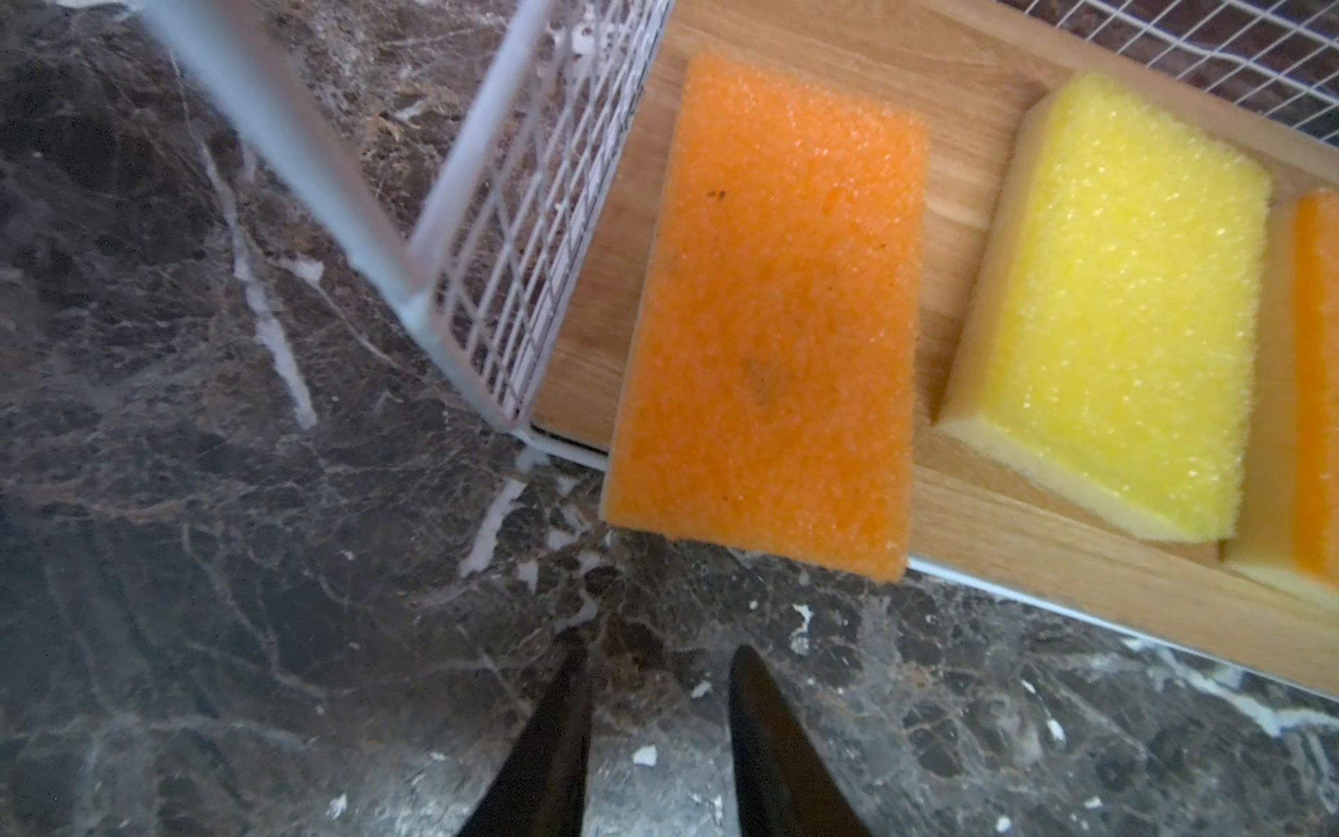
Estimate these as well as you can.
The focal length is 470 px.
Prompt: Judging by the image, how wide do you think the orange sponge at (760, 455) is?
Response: 67 mm

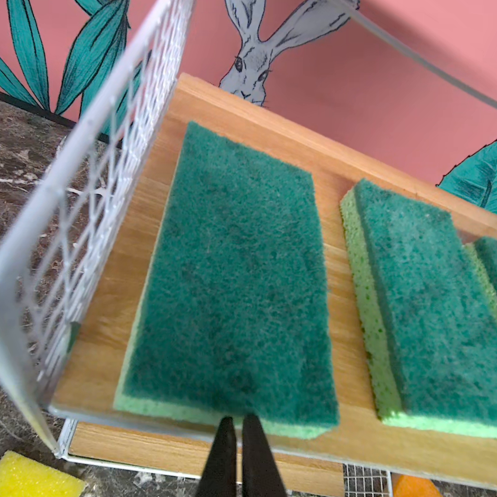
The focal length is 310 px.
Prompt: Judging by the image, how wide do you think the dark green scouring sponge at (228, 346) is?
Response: 68 mm

